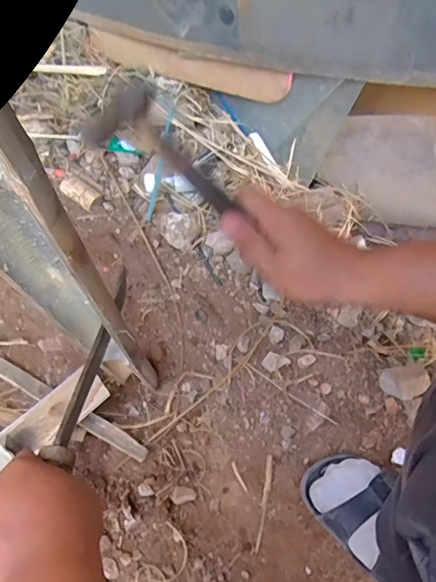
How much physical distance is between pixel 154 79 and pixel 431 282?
0.714 m

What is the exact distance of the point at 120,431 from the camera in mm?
613

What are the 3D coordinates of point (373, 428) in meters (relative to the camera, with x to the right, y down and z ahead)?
(0.219, 0.194, 0.639)

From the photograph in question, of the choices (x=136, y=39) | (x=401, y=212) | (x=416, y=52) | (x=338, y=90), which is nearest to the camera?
(x=416, y=52)

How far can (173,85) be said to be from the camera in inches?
33.23

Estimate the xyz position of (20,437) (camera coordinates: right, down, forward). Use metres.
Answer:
(-0.254, 0.187, 0.581)

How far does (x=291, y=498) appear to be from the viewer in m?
0.597

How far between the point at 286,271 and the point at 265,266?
18mm

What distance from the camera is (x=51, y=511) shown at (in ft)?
0.963

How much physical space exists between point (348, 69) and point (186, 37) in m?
0.282

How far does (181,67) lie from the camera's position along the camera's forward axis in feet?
2.686

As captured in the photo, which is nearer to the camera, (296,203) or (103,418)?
(103,418)

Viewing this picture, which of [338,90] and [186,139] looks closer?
[338,90]

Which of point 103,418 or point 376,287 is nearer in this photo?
point 376,287

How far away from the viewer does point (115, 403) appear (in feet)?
2.136

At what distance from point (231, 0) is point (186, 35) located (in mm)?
115

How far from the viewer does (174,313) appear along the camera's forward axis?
0.715m

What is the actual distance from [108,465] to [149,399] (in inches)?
4.04

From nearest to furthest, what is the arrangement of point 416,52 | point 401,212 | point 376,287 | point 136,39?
point 376,287 < point 416,52 < point 401,212 < point 136,39

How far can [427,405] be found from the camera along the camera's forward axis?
0.283m

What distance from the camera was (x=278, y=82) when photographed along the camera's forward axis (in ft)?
2.336

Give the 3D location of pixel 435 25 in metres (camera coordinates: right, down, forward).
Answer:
(0.271, -0.332, 0.567)

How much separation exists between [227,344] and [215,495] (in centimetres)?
20.8
